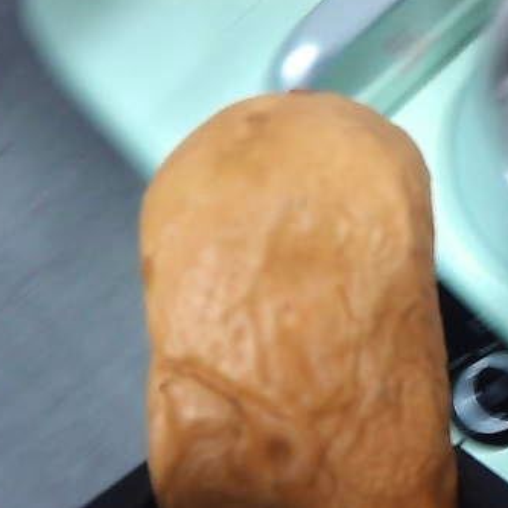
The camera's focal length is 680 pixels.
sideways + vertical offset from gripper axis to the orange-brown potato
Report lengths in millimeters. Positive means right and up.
-3, 32
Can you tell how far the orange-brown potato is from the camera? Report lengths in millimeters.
95
